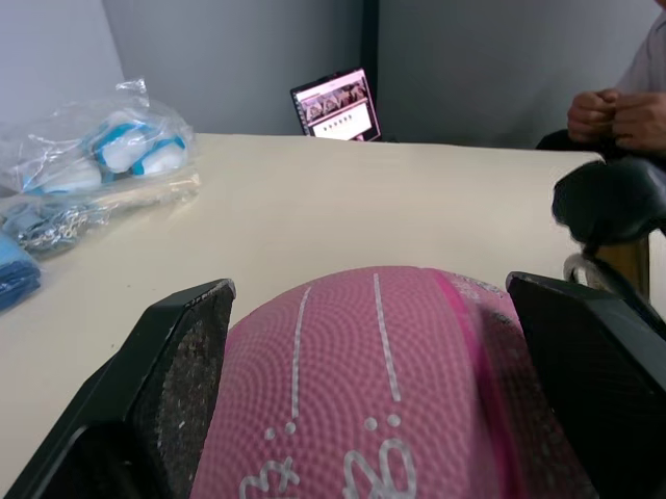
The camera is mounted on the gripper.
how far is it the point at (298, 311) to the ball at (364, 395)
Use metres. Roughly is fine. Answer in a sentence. Measured point to point, the point at (298, 311) and the ball at (364, 395) are 0.03 metres apart.
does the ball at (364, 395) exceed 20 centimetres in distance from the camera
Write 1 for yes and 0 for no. 0
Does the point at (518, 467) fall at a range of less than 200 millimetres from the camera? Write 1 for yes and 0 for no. 1
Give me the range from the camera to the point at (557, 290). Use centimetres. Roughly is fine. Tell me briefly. The point at (557, 290) is at a depth of 8 centimetres.
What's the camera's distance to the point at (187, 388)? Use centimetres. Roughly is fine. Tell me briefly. The point at (187, 388) is at a depth of 7 centimetres.
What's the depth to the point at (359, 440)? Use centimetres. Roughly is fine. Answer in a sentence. The distance between the lens and the point at (359, 440) is 7 centimetres.
